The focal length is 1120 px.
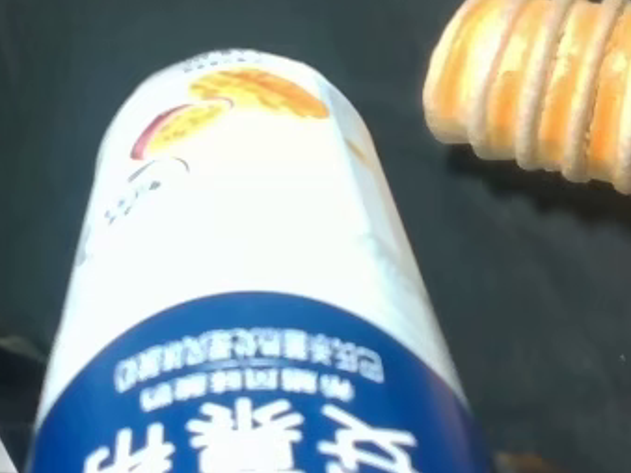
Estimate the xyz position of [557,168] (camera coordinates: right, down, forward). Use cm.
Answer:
(8.0, -2.3, 38.5)

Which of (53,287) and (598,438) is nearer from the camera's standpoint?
(598,438)

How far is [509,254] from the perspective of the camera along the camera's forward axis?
401 millimetres

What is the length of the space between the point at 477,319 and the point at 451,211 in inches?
1.59

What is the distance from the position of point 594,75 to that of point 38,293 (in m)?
0.24

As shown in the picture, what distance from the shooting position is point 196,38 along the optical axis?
0.46 m

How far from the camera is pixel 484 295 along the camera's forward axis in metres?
0.40

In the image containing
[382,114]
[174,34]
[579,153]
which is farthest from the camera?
[174,34]

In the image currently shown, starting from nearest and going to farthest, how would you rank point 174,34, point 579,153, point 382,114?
point 579,153, point 382,114, point 174,34

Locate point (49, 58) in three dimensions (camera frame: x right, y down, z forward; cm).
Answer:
(-11.8, -7.9, 48.9)

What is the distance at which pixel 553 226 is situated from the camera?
15.66 inches

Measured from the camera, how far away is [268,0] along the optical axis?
1.496 ft

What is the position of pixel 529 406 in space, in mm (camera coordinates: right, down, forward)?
(71, 57, 388)

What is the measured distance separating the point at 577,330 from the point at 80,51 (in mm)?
241

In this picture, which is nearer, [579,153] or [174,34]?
[579,153]

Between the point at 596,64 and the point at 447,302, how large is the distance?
3.80 inches

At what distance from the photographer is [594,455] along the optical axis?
37.8 centimetres

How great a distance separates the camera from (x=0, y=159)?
48.6 cm

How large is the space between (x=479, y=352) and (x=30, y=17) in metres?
0.25

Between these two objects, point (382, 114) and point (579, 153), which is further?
point (382, 114)

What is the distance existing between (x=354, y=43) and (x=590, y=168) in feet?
0.36

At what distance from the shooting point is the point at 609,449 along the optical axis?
0.38 metres

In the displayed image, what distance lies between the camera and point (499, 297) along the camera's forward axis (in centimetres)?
39.9
